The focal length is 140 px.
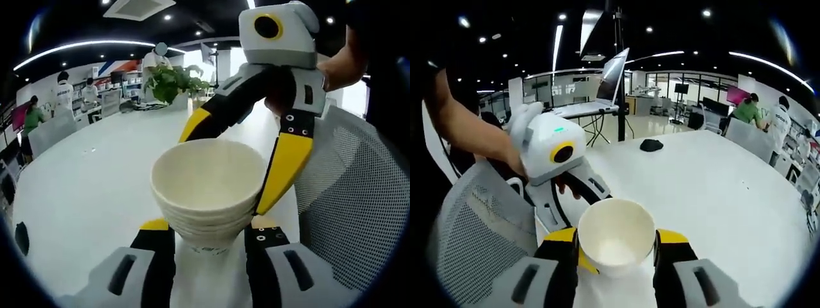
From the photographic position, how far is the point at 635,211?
12.2 centimetres

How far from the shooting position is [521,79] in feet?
12.338

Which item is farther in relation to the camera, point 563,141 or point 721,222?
point 721,222

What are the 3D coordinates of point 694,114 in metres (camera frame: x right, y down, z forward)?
(2.362, -1.518, 3.326)

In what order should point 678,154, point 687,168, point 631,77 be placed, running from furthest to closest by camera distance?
1. point 631,77
2. point 678,154
3. point 687,168

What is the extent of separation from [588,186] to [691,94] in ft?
18.743

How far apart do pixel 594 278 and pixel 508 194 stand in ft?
0.750

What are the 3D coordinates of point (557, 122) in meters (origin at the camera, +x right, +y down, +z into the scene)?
(-0.058, -0.043, 0.120)

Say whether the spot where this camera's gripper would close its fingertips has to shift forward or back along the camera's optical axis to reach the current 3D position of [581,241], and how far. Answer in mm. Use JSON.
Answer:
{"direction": "back", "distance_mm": 35}

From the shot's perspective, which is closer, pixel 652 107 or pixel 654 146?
pixel 654 146

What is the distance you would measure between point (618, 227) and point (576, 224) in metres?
0.154

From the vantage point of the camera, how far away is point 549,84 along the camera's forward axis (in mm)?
4579

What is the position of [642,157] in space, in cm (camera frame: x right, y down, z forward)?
(9.3, -2.7, 47.0)

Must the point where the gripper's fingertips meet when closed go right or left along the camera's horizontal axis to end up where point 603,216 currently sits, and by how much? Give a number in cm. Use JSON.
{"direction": "left", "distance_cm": 2.3}

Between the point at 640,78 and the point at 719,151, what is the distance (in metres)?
6.057

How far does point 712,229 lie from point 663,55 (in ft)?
16.782

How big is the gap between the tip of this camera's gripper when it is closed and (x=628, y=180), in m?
0.230

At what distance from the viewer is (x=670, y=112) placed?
4.648 meters

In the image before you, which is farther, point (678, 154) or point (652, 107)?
point (652, 107)

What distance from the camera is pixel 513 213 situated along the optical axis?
0.646 feet

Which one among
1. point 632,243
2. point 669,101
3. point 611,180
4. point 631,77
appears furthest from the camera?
point 631,77

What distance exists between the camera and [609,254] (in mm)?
89

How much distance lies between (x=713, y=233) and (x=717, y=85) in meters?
5.705

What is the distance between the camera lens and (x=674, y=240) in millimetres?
81

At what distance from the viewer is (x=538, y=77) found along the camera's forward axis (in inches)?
165.34

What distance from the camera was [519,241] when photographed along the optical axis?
0.559 ft

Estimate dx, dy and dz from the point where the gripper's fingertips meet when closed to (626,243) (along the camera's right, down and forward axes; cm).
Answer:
(-0.3, 1.1, -2.6)
